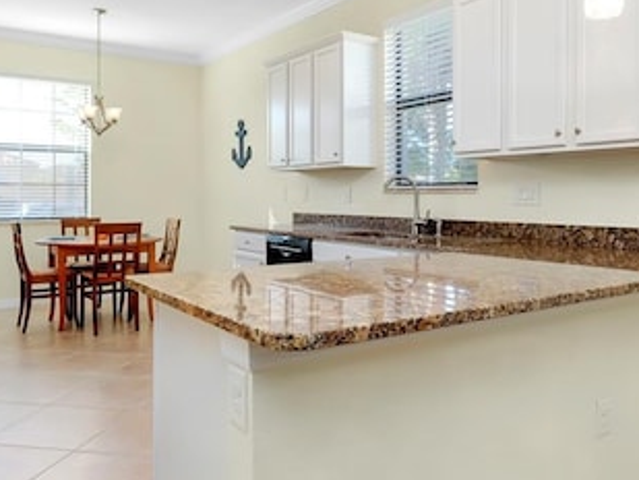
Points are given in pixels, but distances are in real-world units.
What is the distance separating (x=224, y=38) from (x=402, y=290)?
5.32 meters

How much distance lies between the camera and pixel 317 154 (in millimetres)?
4644

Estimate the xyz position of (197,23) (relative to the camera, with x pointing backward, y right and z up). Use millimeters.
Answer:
(-5785, -1142, 2054)

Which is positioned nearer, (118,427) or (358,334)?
(358,334)

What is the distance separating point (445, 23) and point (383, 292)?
2765 mm

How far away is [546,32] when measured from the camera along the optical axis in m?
2.73

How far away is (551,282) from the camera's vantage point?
1755 millimetres

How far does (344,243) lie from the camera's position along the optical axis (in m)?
3.71

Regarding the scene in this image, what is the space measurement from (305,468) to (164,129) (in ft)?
20.3

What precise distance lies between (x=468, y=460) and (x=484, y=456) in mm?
62

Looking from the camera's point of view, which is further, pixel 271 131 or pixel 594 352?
pixel 271 131

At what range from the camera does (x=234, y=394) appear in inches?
53.7

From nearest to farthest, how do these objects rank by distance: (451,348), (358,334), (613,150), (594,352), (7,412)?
(358,334) → (451,348) → (594,352) → (613,150) → (7,412)

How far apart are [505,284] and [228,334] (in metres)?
0.82

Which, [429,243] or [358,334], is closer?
[358,334]

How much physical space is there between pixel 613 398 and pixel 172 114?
6.06 meters

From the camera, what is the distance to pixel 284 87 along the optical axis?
498cm

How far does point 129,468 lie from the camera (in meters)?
2.68

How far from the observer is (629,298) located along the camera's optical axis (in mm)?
2064

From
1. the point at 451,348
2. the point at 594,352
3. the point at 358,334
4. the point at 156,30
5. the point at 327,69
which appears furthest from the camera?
the point at 156,30

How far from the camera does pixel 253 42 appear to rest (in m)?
6.09

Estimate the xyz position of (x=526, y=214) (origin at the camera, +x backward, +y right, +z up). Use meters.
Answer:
(-3.33, 1.15, 0.15)

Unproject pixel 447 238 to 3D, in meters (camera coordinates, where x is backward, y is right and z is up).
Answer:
(-3.72, 0.79, 0.01)
